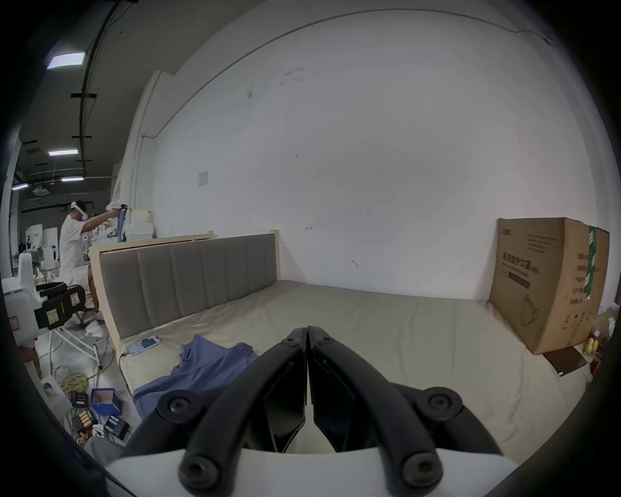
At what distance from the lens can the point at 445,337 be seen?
1.738 ft

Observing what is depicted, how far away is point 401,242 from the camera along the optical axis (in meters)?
1.01

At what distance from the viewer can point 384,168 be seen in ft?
3.27

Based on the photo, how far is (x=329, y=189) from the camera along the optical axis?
1176 mm

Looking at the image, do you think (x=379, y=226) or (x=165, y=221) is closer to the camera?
(x=379, y=226)

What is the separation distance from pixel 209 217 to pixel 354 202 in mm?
1545

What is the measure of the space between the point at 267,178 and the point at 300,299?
38.38 inches

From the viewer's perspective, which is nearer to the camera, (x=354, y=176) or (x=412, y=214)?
(x=412, y=214)

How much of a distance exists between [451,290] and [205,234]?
218.1 centimetres

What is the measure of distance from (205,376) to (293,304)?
597mm

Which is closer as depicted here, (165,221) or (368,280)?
(368,280)

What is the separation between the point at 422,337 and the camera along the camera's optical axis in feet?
1.85

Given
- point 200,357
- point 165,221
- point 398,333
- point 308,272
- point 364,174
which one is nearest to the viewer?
point 200,357

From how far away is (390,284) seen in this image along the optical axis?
1065 millimetres

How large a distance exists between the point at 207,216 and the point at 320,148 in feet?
4.66

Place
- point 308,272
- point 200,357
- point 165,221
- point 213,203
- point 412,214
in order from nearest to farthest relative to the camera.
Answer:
point 200,357
point 412,214
point 308,272
point 213,203
point 165,221

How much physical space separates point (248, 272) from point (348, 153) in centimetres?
100.0

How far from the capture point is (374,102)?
937mm

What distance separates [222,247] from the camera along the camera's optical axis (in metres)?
0.93

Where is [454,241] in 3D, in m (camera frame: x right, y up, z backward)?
(0.841, 0.046, -0.859)

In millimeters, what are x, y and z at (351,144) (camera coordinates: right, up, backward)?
(265, 687, -1063)

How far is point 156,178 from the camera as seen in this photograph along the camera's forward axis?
8.640ft

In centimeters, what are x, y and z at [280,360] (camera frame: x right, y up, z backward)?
(-1.3, -4.8, -7.0)
